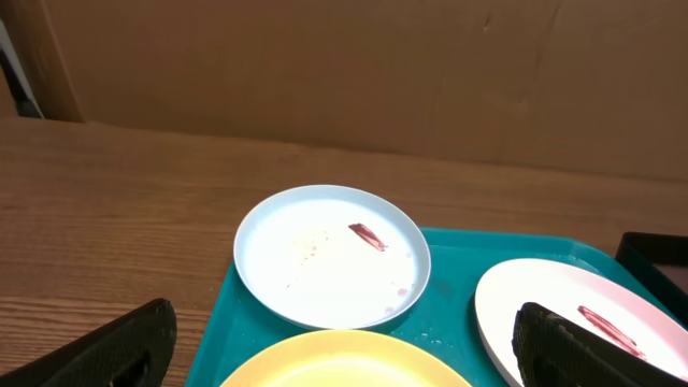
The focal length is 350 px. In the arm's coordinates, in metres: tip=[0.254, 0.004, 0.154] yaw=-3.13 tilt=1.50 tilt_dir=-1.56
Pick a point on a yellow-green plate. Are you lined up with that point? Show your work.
Yellow-green plate: pixel (344, 363)
Spot straight below the gripper: below the picture
Offset right in the picture: about 0.019 m
Offset up in the picture: about 0.090 m
Picture right, in the arm's axes = (cos(yaw), sin(yaw)) = (cos(-3.13), sin(-3.13)) = (-1.000, -0.012)
Picture up, in the arm's axes = (-sin(yaw), cos(yaw)) = (0.012, -1.000)
Move = offset right * picture right + offset up * picture up = 0.019 * (-1.000, -0.012) + 0.090 * (0.012, -1.000) = (-0.018, -0.090) m
Goal = tip + move = (0.254, 0.004) + (-0.018, -0.090) = (0.236, -0.086) m
Distance to move = sqrt((-0.018)^2 + (-0.090)^2) = 0.092 m
Lined up (within 0.02 m)? 0.092 >= 0.02, so no
